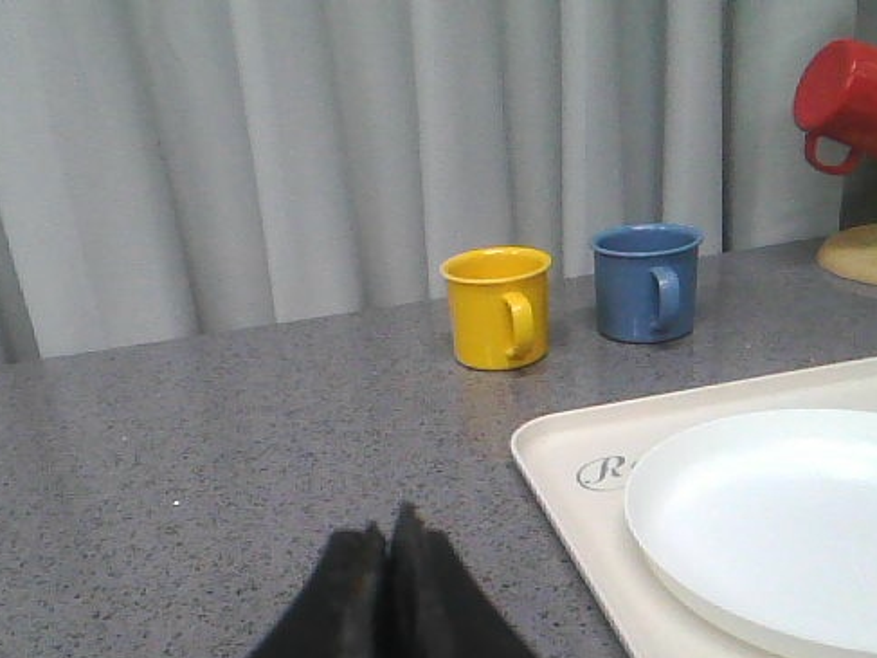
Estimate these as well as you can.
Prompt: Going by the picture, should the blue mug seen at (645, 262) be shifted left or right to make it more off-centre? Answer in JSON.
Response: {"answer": "right"}

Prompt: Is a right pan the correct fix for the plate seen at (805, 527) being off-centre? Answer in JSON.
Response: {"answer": "yes"}

